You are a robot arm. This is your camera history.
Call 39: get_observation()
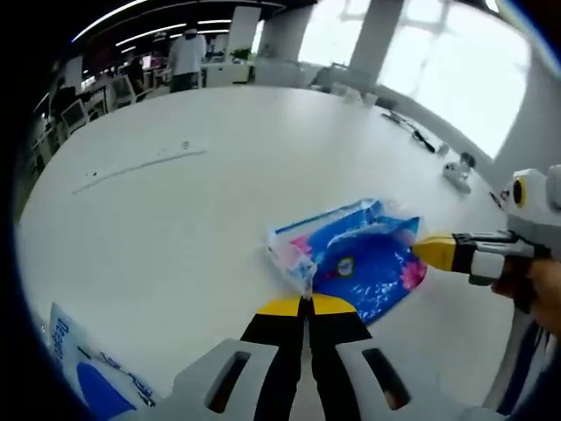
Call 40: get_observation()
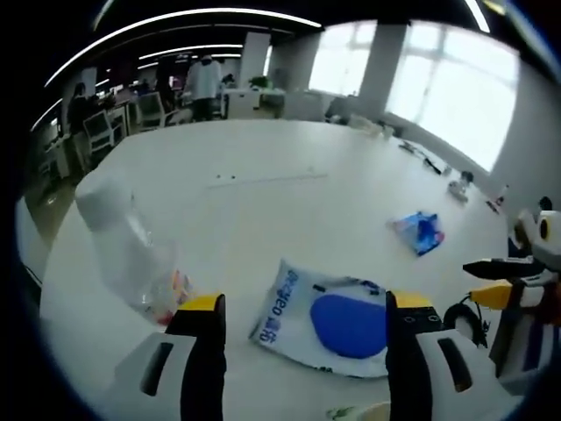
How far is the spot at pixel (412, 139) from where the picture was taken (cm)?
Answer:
~202.2 centimetres
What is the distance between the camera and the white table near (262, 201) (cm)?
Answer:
~33.7 centimetres
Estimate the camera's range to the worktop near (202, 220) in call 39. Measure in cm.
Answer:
~17.4 centimetres
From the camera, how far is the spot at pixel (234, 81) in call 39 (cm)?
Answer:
~222.4 centimetres
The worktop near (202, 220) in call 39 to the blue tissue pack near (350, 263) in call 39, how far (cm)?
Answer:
~14.9 centimetres
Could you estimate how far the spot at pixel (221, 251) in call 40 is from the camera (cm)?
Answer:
~23.9 centimetres
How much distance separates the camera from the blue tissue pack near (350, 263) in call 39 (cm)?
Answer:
~13.9 centimetres
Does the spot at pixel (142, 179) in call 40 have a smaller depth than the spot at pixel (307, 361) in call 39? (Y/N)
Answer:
N
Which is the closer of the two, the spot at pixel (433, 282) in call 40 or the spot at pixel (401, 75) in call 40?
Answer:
the spot at pixel (433, 282) in call 40
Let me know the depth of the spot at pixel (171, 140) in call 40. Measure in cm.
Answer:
~52.5 centimetres
